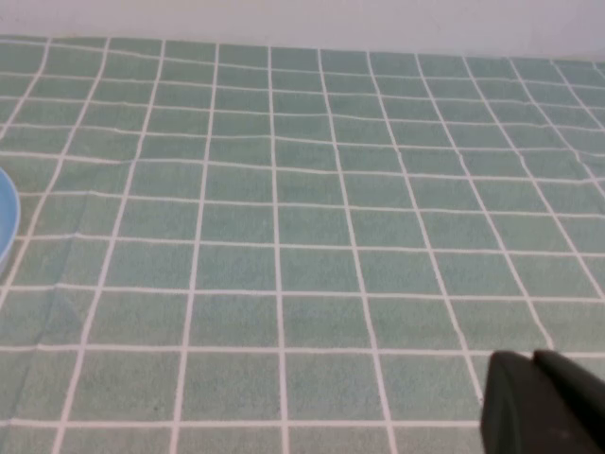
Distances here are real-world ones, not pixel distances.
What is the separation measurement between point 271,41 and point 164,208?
0.273 meters

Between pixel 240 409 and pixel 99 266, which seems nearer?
pixel 240 409

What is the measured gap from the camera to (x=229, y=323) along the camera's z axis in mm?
325

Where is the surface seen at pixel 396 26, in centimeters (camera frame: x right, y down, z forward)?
(10.4, -21.3, 58.9)

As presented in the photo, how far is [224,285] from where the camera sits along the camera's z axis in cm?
34.5

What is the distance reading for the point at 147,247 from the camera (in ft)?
1.184

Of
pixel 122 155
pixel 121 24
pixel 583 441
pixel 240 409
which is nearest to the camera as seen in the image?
pixel 583 441

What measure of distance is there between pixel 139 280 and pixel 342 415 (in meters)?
0.142

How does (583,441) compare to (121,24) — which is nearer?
(583,441)

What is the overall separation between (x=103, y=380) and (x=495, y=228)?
0.281 meters

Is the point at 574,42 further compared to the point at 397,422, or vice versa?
the point at 574,42

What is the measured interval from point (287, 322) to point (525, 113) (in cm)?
34.4

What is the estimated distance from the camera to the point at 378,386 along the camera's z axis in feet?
1.007

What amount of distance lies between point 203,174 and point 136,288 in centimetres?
11.7

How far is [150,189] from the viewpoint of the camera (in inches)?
15.80

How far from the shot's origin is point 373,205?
16.38 inches

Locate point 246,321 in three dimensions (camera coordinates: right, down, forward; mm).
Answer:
(-28, 50, 327)

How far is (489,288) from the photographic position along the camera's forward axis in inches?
14.51

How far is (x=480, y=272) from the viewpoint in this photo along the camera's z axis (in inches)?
14.89

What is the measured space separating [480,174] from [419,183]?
56mm

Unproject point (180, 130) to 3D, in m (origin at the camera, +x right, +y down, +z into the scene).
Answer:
(-0.092, -0.083, 0.459)

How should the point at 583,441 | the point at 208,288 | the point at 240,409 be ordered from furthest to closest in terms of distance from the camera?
the point at 208,288
the point at 240,409
the point at 583,441

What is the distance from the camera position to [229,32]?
0.574 m
